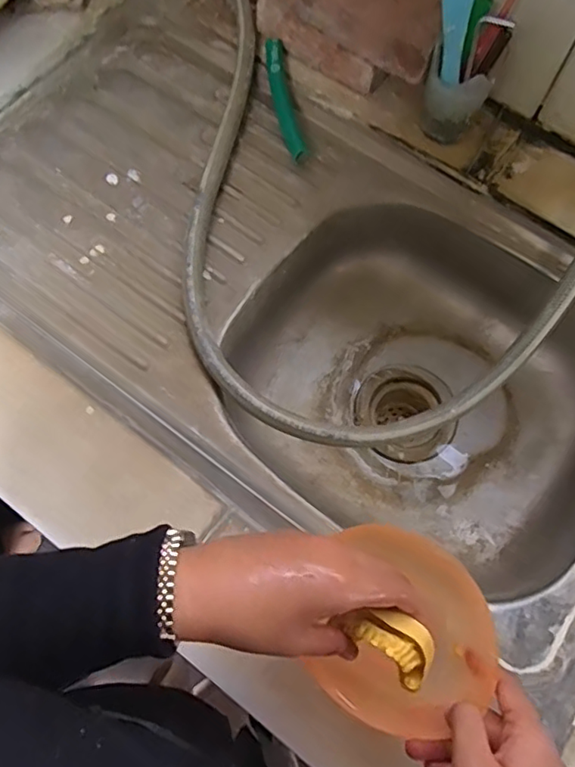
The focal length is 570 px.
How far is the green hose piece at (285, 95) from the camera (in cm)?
59.5
